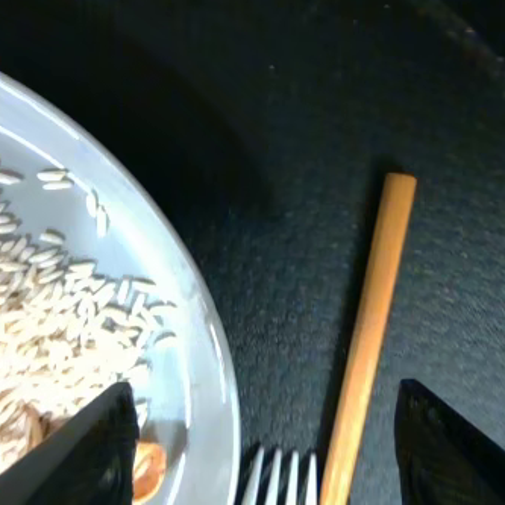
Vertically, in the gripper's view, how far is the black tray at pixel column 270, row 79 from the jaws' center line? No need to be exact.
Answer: up: 5 centimeters
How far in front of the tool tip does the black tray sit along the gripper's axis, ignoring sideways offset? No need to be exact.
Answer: 6 centimeters
